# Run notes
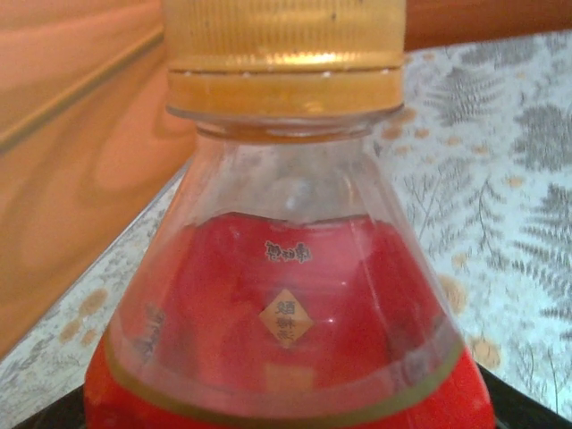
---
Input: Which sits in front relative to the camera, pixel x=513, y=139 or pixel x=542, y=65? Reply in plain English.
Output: Pixel x=513, y=139 is closest.
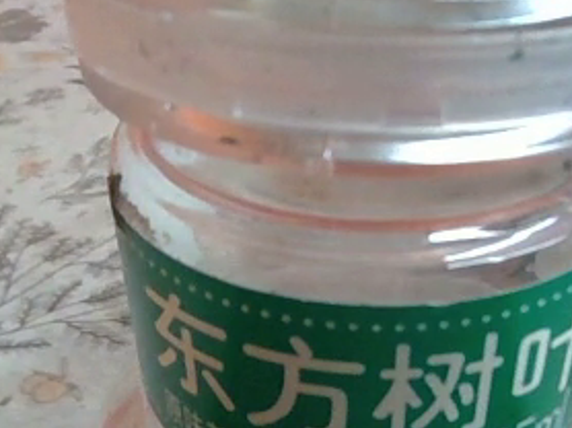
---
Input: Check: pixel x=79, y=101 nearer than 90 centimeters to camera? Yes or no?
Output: yes
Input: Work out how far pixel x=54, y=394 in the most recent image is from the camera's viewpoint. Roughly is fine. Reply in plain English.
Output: Around 23 centimeters.
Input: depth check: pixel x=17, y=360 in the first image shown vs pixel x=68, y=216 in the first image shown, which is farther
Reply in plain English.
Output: Pixel x=68, y=216 in the first image shown, by depth.
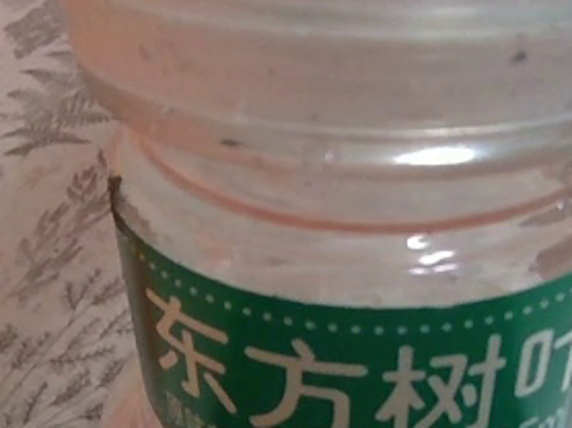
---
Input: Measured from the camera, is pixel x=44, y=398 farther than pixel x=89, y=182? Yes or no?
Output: no
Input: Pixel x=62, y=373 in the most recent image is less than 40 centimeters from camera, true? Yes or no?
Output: yes
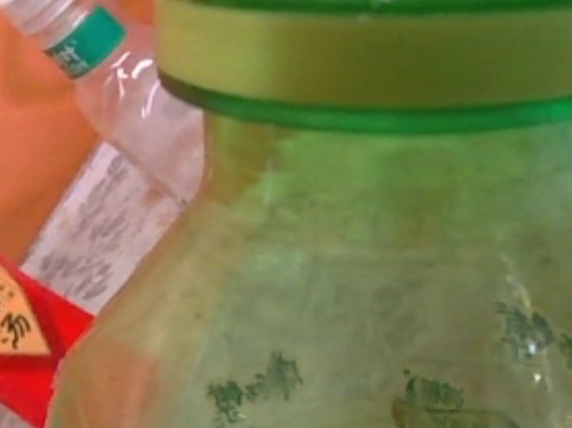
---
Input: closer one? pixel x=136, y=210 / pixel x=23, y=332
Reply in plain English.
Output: Pixel x=23, y=332 sits closer.
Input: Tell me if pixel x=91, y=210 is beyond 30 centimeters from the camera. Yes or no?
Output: yes
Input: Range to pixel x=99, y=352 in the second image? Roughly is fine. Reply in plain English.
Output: Around 24 centimeters.
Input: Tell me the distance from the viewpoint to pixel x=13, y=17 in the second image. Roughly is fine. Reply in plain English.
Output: The camera is 49 centimeters from pixel x=13, y=17 in the second image.
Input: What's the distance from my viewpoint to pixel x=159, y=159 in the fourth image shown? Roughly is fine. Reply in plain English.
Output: Looks like 41 centimeters.
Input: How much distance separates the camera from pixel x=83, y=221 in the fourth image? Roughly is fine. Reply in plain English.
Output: I'd estimate 58 centimeters.
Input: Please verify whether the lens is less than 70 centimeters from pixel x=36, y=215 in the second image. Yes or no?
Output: yes
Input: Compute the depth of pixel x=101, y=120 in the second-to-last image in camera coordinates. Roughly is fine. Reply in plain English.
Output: 42 centimeters.
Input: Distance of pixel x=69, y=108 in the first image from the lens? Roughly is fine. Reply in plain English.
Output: I'd estimate 49 centimeters.
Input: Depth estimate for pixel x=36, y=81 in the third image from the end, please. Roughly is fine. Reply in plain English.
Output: The camera is 41 centimeters from pixel x=36, y=81 in the third image from the end.
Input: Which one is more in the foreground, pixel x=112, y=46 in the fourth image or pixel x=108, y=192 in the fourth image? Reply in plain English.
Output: Pixel x=112, y=46 in the fourth image is nearer the lens.
